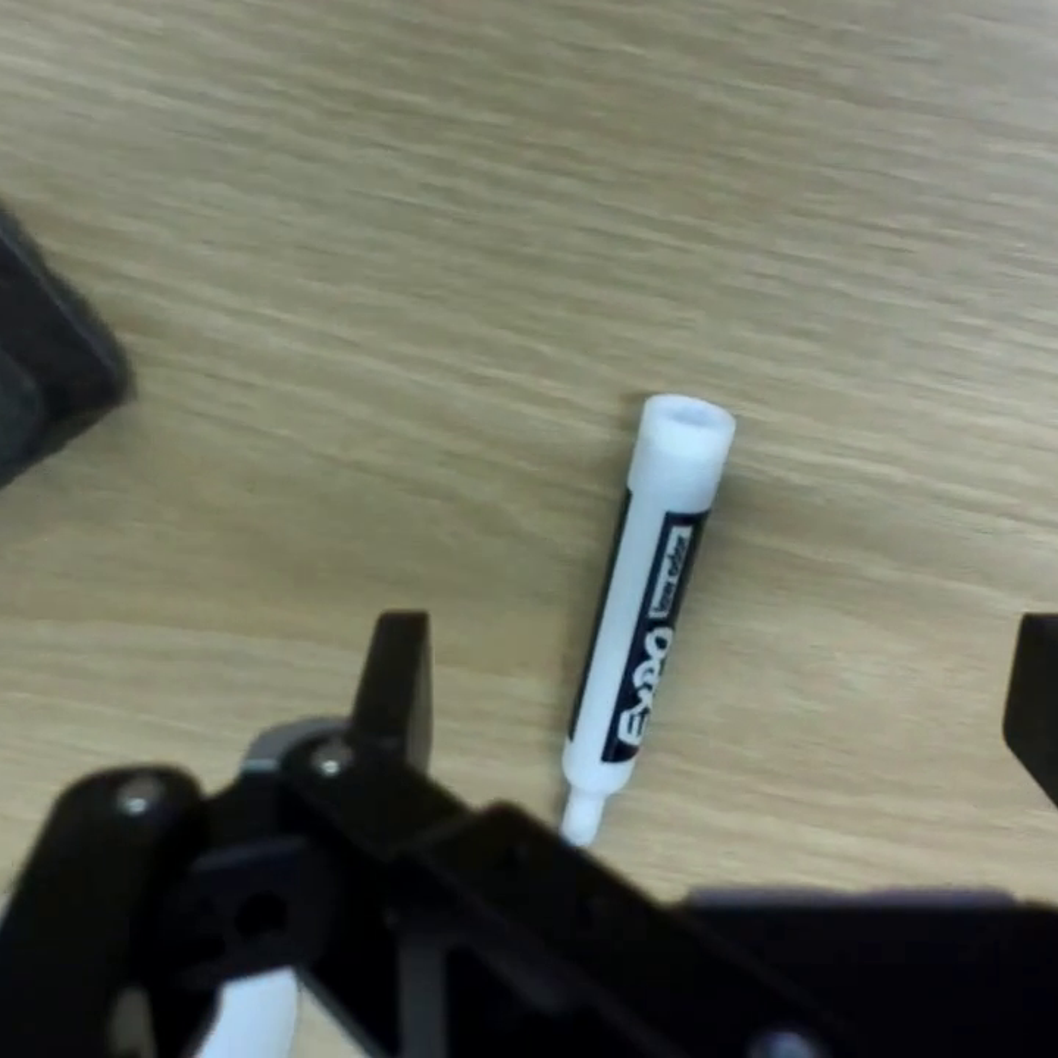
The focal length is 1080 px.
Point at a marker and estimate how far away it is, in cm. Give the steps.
Location: (685, 435)
Edges: (598, 612), (675, 632)
Size in pixels = sqrt((675 - 598)**2 + (632 - 612)**2) = 80 px
True size ~ 1.6 cm
Distance from the camera = focal length * true size / size in pixels = 1080 * 1.6 / 80 = 21.6 cm
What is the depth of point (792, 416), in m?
0.219
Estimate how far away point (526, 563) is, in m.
0.238
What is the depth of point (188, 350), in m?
0.225
